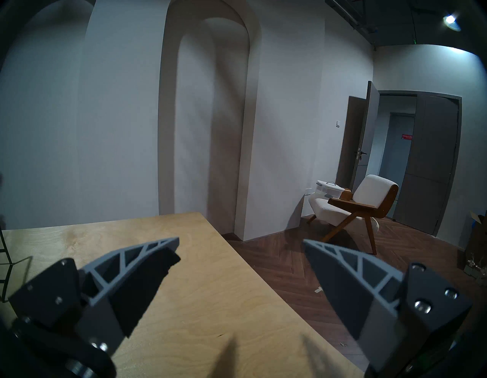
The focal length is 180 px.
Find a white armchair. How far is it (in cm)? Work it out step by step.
Location: (354, 211)
Opposite edges: (309, 198), (383, 217)
Apparent span = sqrt((383 - 309)^2 + (217 - 198)^2) = 76 px
Real span: about 76.1 cm
Depth = focal length * real span / apparent span = 180 * 76.1 / 76 = 180.2 cm
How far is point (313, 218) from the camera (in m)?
2.475
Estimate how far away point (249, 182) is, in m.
1.718
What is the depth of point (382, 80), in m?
2.719
